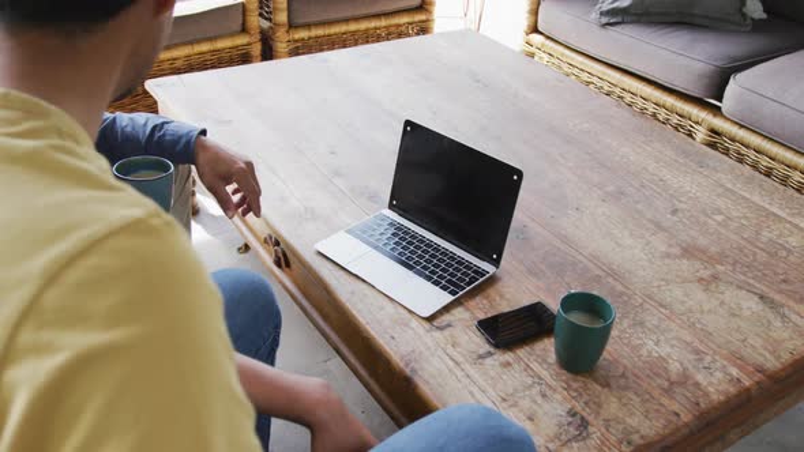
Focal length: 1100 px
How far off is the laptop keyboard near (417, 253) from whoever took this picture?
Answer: 194 centimetres
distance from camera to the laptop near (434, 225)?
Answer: 199 centimetres
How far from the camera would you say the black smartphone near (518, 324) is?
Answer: 180 centimetres
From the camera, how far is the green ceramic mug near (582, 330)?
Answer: 167 centimetres
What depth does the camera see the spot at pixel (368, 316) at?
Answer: 181 centimetres
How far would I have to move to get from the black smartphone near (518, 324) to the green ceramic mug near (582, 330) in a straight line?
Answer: 15 centimetres
